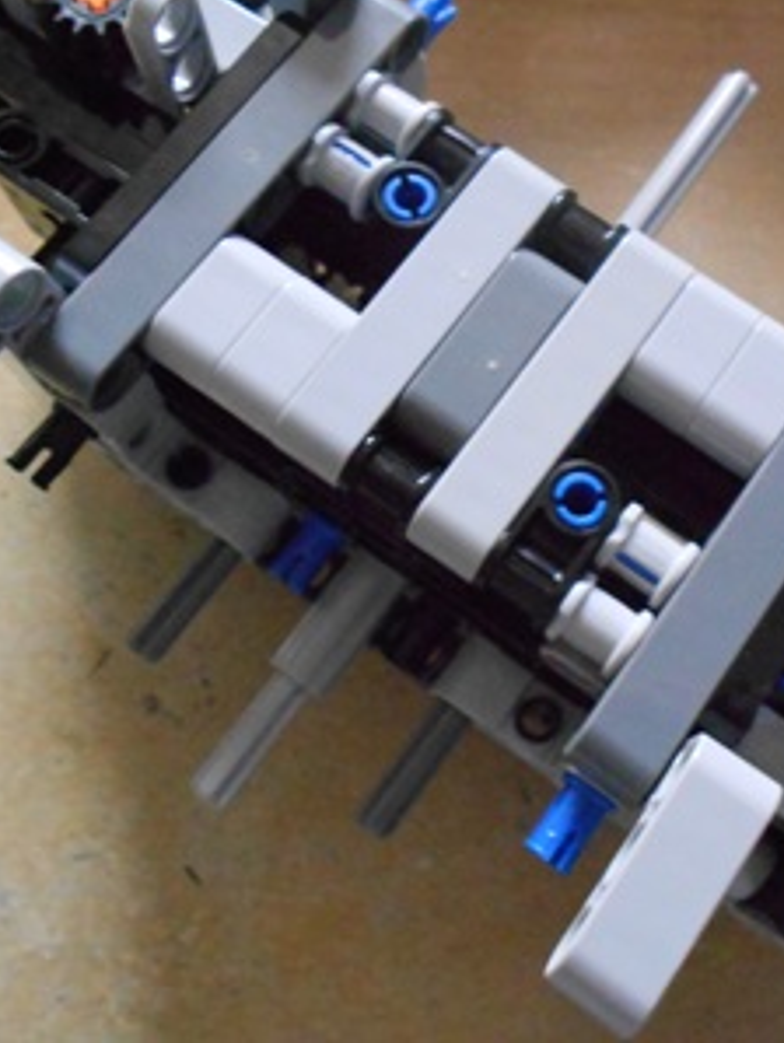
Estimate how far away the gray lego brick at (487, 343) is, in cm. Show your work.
Edges: (551, 262), (413, 446)
Real size ≈ 2.3 cm
Apparent size = √((551 − 413)² + (446 − 262)²) = 230 px
Focal length ≈ 1180 px
Depth = focal length × real size / apparent size = 1180 × 2.3 / 230 = 11.8 cm
